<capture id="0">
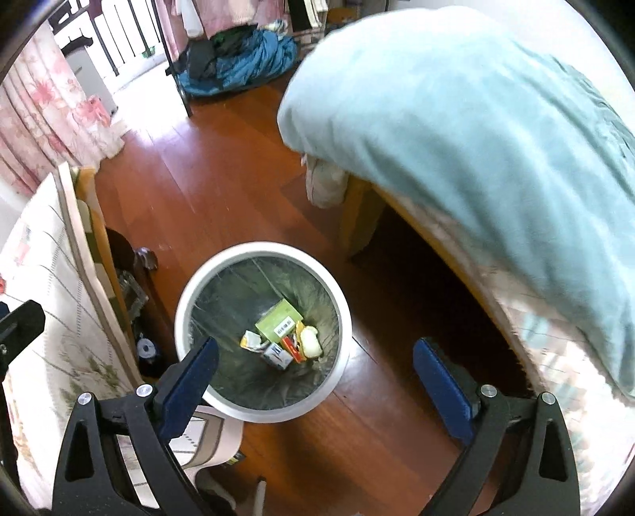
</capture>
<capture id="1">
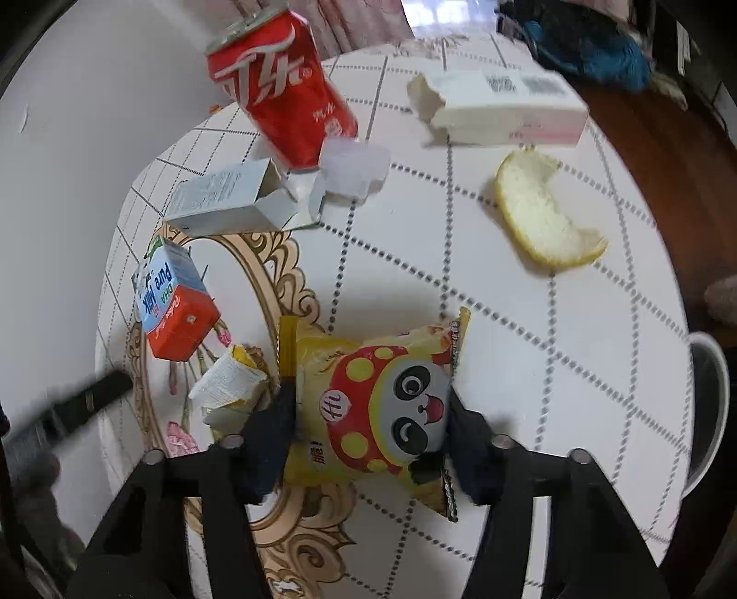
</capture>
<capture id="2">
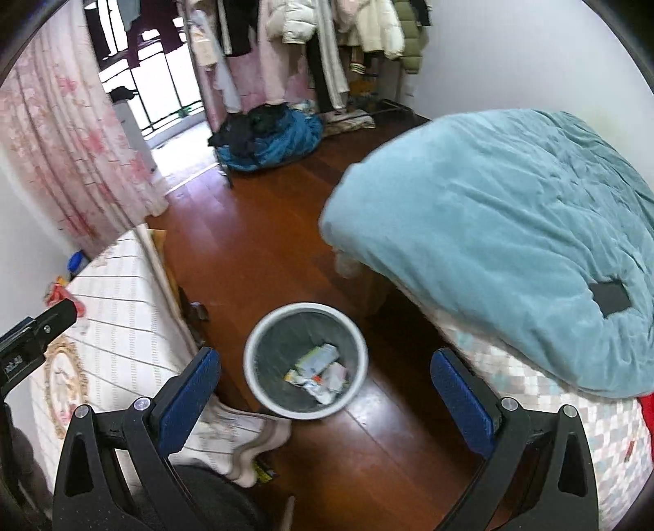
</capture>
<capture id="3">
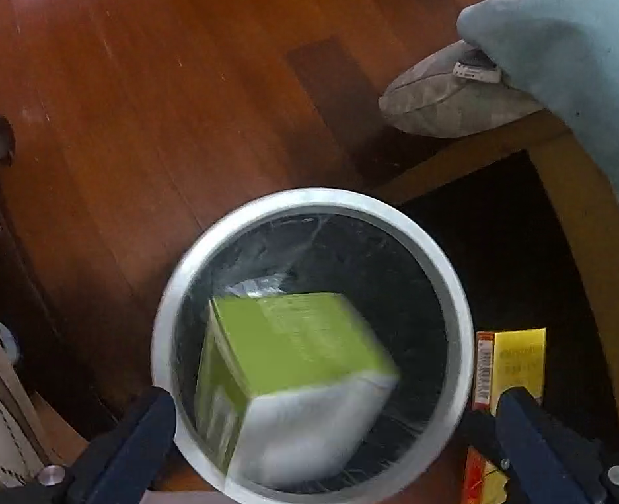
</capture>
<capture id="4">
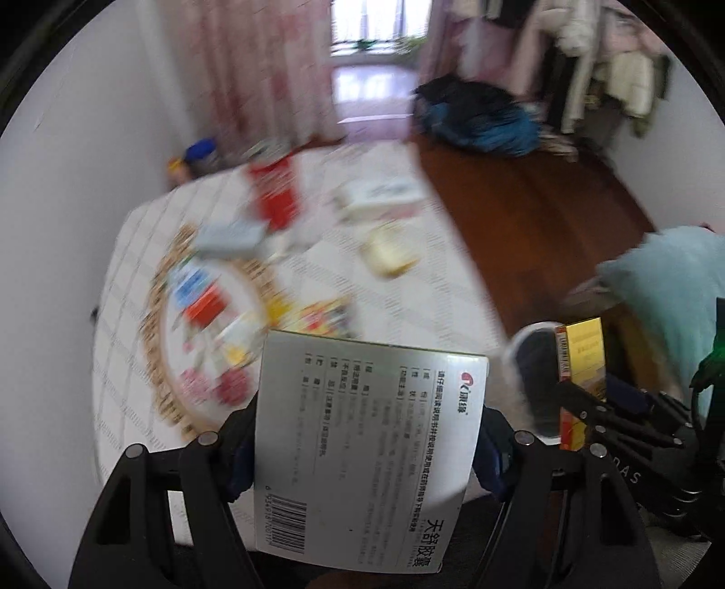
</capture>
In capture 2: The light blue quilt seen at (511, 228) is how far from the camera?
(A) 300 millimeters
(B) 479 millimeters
A
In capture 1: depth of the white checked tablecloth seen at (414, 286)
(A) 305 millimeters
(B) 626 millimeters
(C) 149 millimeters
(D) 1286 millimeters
C
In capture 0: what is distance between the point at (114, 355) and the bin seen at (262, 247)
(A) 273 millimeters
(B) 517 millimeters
A
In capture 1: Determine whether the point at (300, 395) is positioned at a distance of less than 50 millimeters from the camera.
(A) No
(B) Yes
A
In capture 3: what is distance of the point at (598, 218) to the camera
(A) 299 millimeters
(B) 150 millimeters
A
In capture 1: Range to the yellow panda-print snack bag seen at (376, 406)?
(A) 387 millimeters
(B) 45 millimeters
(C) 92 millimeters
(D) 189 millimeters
C
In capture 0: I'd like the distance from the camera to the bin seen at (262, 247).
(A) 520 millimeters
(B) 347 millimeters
B
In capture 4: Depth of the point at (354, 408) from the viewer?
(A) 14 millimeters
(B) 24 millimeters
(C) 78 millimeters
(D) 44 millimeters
C
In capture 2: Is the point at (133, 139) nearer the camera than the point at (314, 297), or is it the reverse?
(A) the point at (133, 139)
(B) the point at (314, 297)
B
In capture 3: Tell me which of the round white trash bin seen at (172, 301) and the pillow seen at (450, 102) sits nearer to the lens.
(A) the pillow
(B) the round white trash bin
B
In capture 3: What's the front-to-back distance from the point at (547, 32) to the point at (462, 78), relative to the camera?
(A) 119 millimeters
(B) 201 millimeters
A
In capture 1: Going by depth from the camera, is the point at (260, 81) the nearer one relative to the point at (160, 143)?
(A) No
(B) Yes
B
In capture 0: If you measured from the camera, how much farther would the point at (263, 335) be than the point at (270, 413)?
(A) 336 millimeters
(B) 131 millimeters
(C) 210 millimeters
C
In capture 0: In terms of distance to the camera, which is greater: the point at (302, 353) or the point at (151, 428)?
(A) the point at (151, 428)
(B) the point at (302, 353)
B
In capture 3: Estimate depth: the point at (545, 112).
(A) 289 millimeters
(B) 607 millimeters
A
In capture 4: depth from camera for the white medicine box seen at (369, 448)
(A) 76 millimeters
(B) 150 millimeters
A
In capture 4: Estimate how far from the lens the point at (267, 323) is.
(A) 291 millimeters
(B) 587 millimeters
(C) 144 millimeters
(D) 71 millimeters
A
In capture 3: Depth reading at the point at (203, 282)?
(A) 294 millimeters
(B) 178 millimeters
A
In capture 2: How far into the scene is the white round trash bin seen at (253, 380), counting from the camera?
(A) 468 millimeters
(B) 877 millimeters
A
